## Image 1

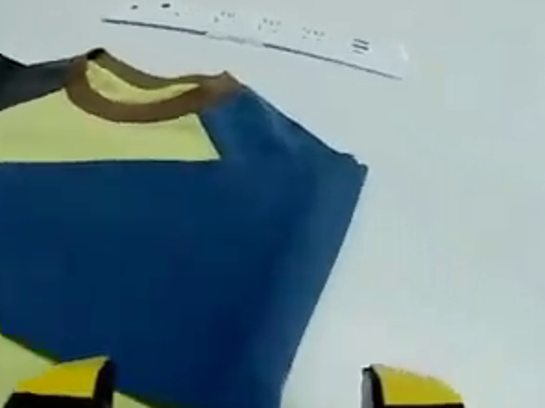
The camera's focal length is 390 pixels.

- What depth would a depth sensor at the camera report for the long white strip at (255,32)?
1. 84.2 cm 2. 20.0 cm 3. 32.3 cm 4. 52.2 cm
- 3
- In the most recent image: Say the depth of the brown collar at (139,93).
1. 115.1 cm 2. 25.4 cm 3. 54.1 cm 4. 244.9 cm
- 2
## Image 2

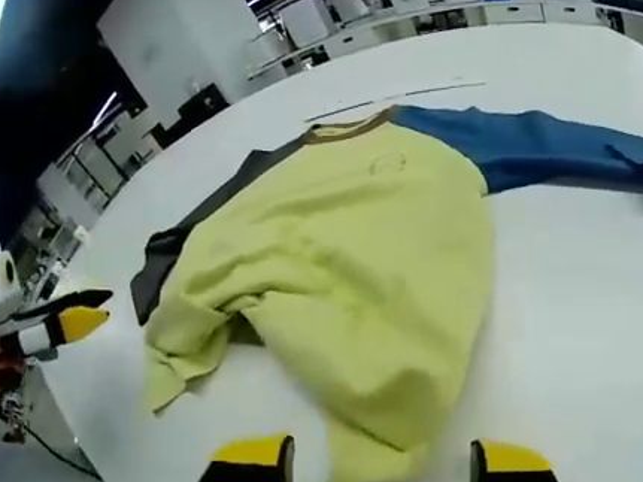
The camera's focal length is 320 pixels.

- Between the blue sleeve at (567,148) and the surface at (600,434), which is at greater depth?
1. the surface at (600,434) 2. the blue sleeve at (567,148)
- 2
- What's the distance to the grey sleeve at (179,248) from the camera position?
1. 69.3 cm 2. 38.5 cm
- 2
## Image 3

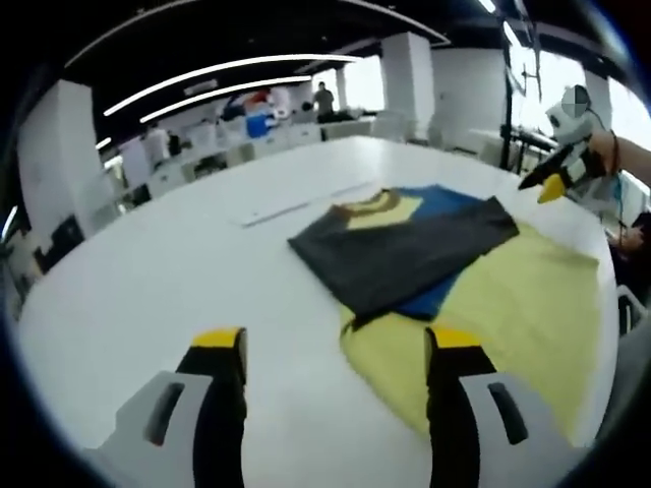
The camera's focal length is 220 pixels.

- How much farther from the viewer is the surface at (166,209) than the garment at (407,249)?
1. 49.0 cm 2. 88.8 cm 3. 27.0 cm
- 3
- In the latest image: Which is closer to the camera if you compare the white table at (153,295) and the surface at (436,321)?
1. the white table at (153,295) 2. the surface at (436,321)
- 2
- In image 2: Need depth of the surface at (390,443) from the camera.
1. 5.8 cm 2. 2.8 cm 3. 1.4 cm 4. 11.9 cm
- 4
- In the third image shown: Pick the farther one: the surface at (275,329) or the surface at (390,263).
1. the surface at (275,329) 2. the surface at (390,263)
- 2
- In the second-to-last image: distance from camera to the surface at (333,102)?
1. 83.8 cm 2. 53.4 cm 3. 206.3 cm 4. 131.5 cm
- 2
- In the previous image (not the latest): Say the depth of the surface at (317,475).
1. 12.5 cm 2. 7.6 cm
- 1
